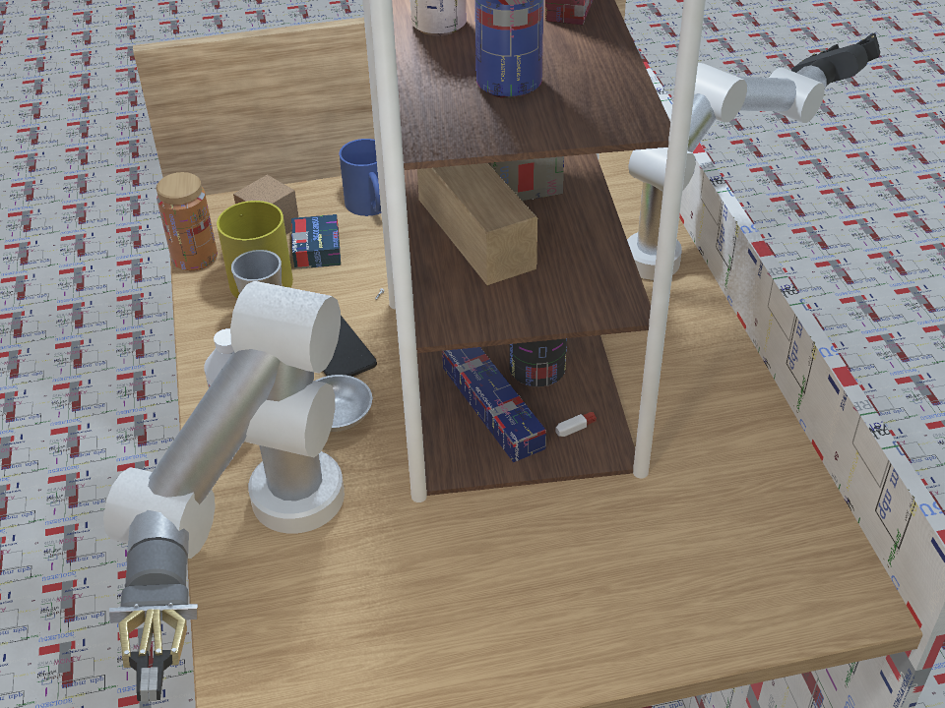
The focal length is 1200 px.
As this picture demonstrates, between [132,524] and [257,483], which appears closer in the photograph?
[132,524]

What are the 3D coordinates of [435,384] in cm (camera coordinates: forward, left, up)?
(156.5, 4.8, -4.1)

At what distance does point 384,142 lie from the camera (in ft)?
3.57

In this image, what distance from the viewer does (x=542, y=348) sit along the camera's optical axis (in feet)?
4.94

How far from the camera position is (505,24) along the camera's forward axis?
1132 millimetres

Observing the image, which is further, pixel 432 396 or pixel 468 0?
pixel 432 396

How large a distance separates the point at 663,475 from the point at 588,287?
0.885 ft

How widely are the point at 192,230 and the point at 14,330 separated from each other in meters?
1.54

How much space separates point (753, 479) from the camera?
1445 millimetres

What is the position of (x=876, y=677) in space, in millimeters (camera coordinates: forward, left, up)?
(1412, -477, -382)

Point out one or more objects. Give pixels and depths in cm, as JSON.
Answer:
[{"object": "box", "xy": [315, 241], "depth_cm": 175.5}, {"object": "jar", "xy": [186, 221], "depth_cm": 169.5}]

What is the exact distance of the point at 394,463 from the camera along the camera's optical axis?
1.48 meters

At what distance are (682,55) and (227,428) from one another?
612 millimetres

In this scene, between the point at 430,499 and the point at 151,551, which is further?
the point at 430,499

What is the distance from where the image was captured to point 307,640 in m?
1.29

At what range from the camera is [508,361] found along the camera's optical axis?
159.5 cm

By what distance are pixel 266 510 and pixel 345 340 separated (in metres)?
0.33

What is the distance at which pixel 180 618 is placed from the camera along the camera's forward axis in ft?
3.99
